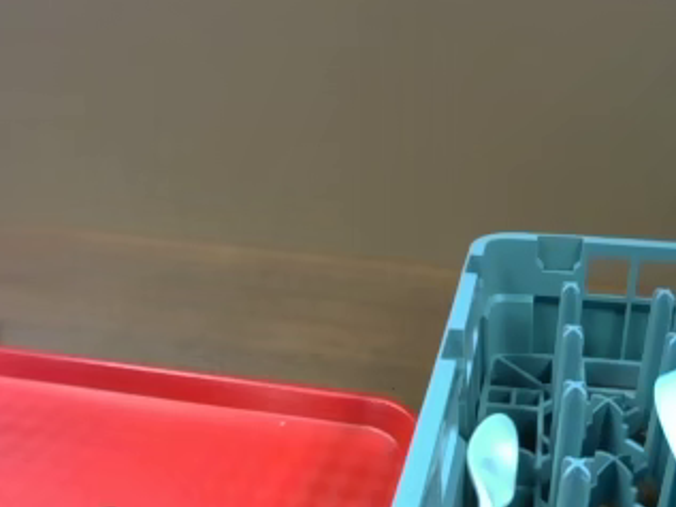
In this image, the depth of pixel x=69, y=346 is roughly 54.6 cm.
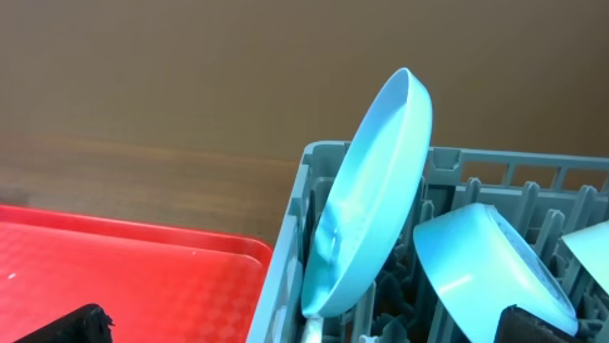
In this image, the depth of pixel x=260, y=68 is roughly 60.1 cm.
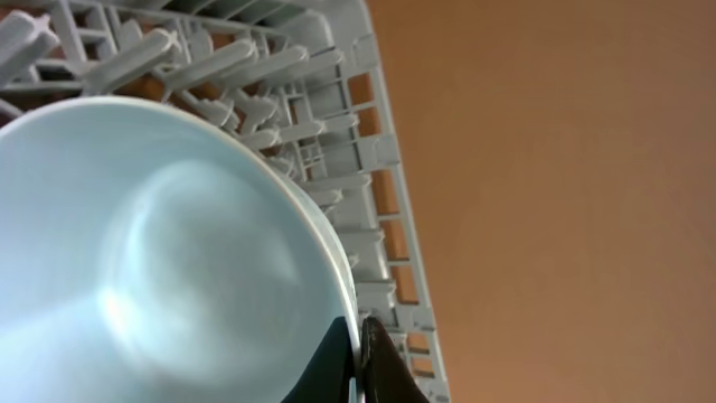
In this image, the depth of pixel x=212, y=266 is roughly 13.7 cm.
